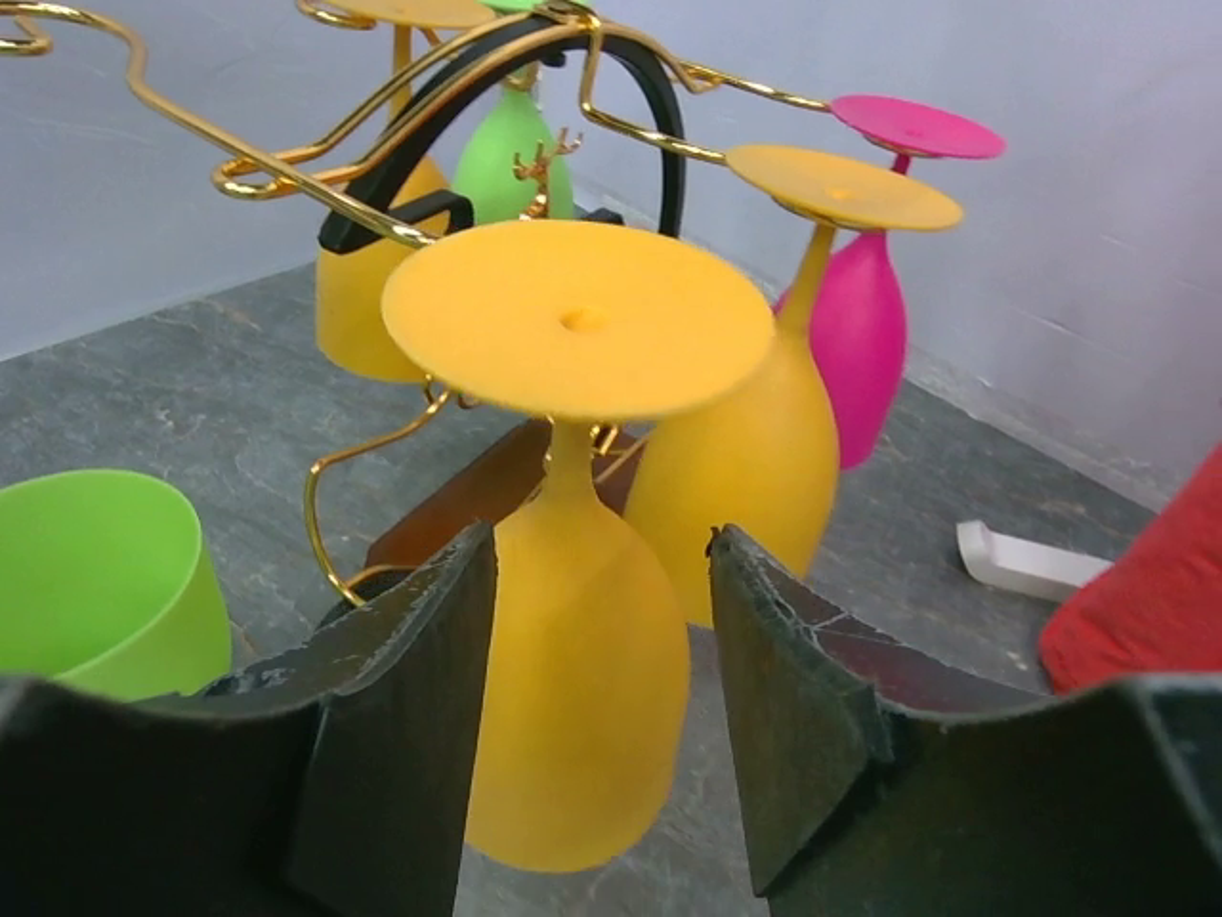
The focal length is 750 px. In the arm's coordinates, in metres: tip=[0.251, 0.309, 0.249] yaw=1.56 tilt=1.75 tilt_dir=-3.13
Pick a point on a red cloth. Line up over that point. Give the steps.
Red cloth: pixel (1148, 616)
Going straight down, the gripper lands at: (601, 545)
Offset right in the image ≈ 0.276 m
Offset up in the image ≈ 0.114 m (measured in the arm's xy plane; from this camera angle, the point appears below the landing spot)
Image right, in the arm's axes = (cos(yaw), sin(yaw)) = (cos(1.56), sin(1.56)) = (0.011, 1.000)
Image up, in the arm's axes = (-sin(yaw), cos(yaw)) = (-1.000, 0.011)
Move = offset right × image right + offset up × image up = 0.276 × (0.011, 1.000) + 0.114 × (-1.000, 0.011) = (-0.111, 0.277) m
Goal = tip + move = (0.251, 0.309) + (-0.111, 0.277) = (0.140, 0.586) m
Distance to move = √((-0.111)² + 0.277²) = 0.298 m
Lined up to begin with (within 0.02 m)? 0.298 ≥ 0.02, so no
